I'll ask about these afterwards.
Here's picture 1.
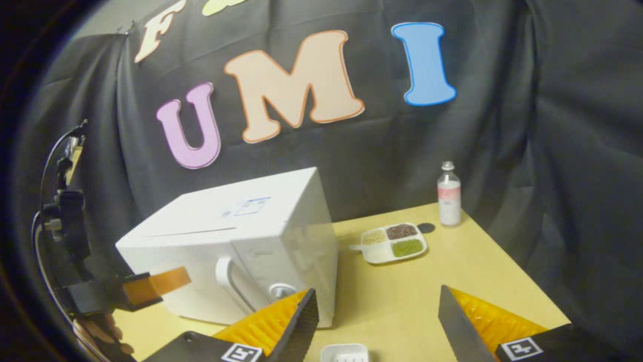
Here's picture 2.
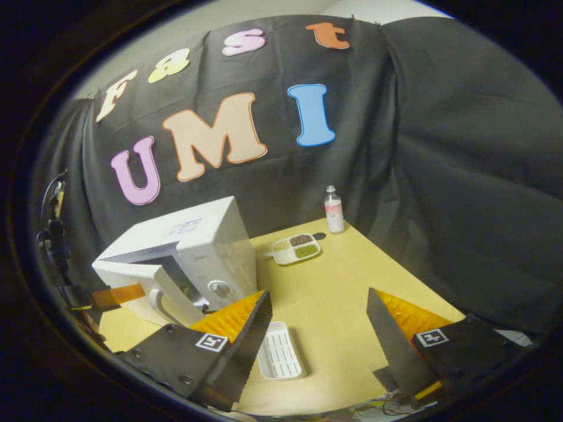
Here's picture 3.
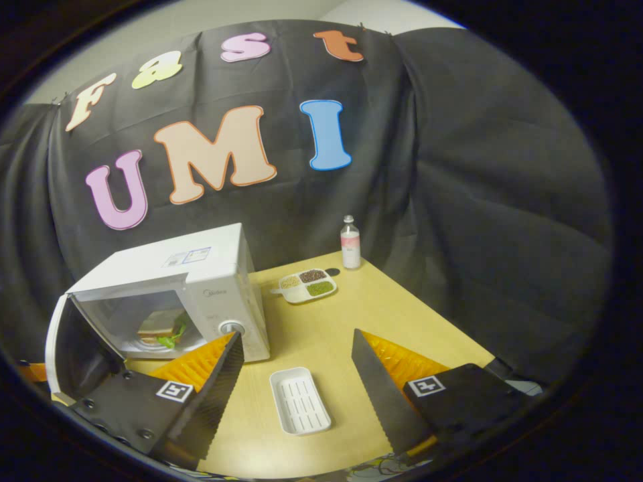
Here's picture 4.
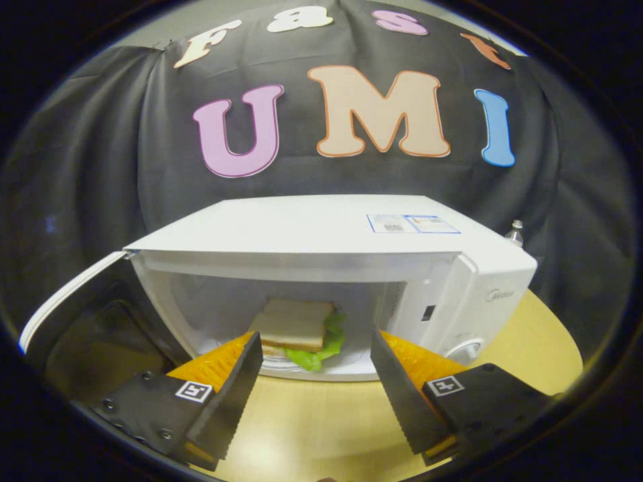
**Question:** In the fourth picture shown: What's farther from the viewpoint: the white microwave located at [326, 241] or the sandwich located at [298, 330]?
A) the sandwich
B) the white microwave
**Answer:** A

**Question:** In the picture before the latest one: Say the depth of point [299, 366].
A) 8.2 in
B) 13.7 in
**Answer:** B

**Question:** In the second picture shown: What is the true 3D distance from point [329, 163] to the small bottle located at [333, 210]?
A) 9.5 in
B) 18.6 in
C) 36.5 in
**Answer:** A

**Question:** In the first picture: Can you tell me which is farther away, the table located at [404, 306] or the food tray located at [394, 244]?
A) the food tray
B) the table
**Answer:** A

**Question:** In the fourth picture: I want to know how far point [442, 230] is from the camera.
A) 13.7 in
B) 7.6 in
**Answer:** B

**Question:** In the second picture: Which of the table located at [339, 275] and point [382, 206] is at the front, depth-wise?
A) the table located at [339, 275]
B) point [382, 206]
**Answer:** A

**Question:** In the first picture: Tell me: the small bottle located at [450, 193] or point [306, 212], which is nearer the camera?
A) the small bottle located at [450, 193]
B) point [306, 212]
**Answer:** B

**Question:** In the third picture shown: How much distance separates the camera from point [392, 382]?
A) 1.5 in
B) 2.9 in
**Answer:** B

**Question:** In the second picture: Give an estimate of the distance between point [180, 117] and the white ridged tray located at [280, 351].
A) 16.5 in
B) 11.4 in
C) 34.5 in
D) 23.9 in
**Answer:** C

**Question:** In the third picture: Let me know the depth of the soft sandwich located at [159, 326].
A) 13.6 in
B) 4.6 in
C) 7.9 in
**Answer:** A

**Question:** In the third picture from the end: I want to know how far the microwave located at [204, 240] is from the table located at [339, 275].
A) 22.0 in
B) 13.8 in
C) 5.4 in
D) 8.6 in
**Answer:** B

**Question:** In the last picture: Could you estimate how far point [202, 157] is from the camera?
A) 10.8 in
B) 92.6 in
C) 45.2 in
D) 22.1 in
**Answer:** D

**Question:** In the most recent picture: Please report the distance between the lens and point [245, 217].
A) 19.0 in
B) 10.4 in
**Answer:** B

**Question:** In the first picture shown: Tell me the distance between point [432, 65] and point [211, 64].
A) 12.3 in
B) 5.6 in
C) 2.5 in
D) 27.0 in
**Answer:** D

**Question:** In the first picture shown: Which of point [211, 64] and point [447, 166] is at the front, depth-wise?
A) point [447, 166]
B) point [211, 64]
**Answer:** A

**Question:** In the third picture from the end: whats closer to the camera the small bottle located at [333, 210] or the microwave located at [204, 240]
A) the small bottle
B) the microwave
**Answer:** B

